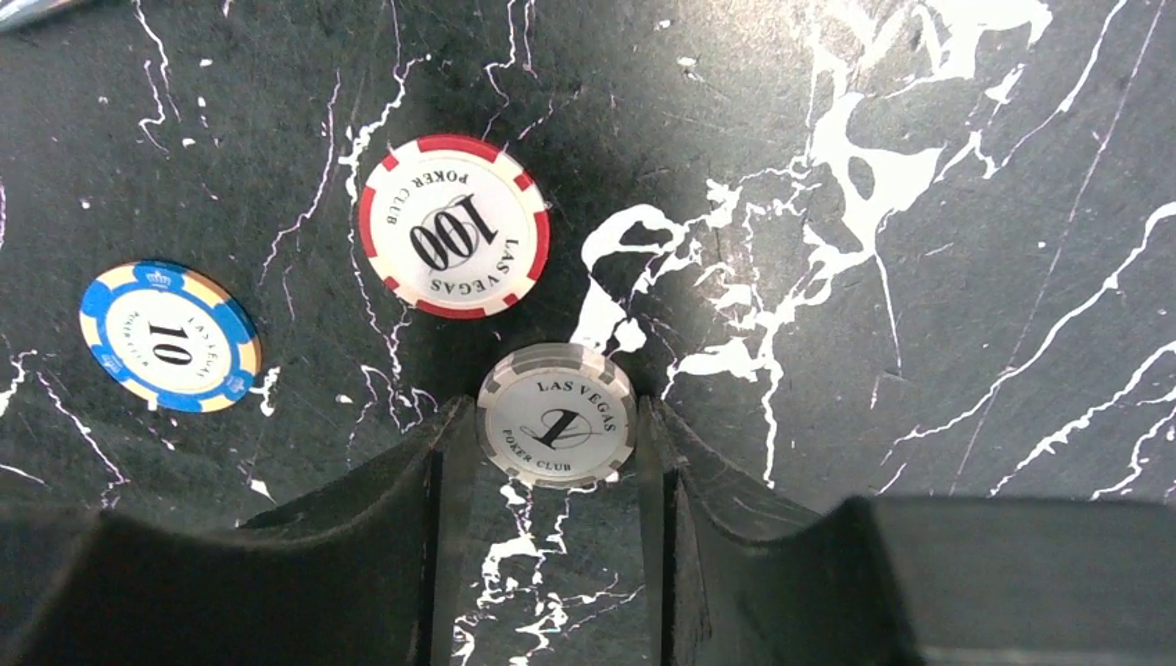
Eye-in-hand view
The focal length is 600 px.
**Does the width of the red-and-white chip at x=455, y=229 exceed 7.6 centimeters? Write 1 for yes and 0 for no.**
0

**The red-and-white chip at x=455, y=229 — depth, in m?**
It's 0.13 meters away.

